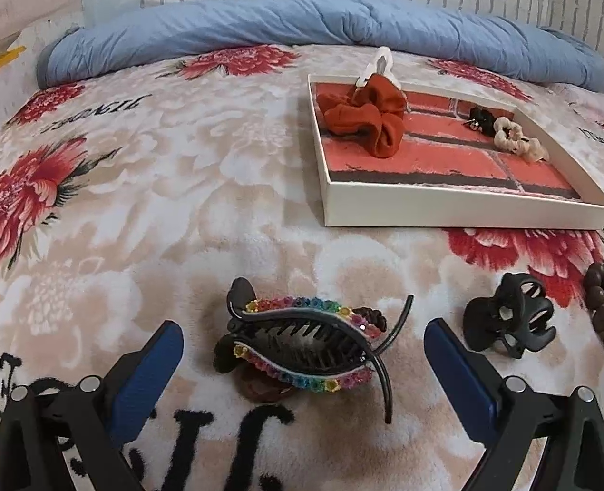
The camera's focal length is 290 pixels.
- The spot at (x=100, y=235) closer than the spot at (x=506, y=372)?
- No
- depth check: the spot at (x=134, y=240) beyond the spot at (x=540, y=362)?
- Yes
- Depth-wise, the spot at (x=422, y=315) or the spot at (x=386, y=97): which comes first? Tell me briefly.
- The spot at (x=422, y=315), it seems.
